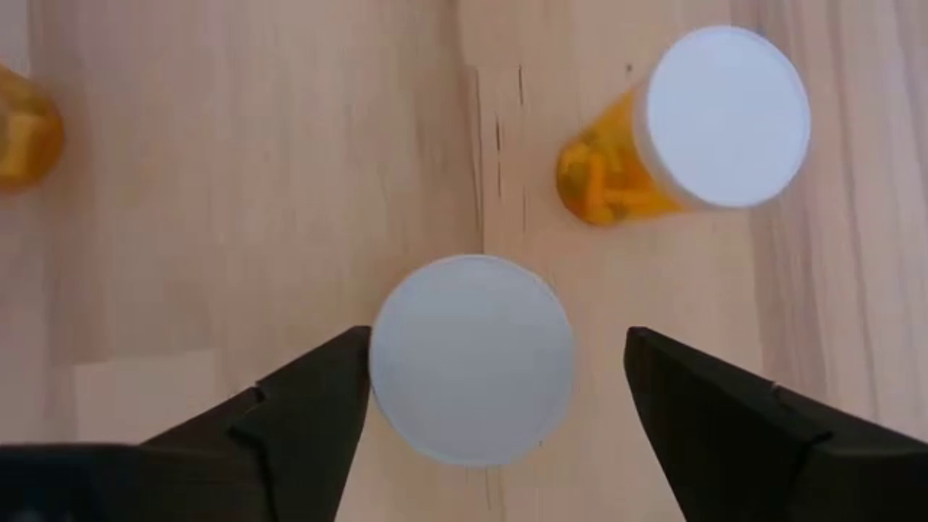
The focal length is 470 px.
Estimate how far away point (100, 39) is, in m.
0.149
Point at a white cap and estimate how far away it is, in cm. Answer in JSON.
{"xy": [471, 340], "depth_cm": 9.7}
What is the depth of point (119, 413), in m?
0.142
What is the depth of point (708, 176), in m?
0.111
